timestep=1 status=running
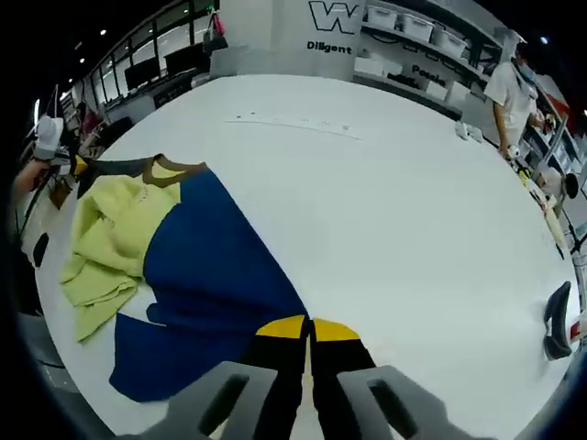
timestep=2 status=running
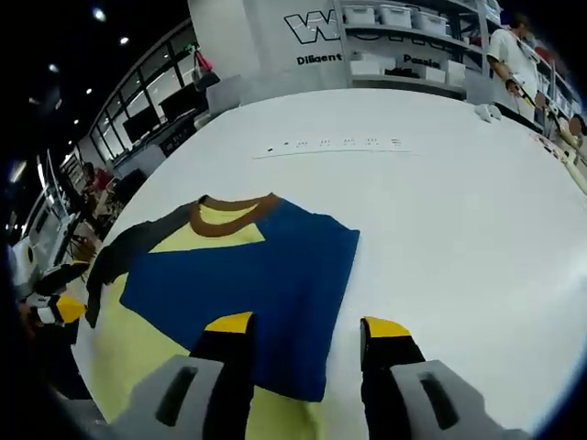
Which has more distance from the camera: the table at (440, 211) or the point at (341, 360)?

table at (440, 211)

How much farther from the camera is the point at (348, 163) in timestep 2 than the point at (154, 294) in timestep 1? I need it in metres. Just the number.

0.126

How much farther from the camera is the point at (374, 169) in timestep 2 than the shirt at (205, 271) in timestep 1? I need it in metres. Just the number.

0.106

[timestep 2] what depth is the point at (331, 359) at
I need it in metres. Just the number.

0.118

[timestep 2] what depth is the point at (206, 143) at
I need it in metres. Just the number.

0.494

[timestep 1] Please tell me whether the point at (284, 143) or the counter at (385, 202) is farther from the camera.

point at (284, 143)

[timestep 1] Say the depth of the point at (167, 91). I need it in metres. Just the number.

1.233

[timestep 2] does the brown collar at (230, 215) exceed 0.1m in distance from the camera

Yes.

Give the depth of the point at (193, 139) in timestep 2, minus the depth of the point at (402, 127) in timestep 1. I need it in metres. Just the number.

0.198

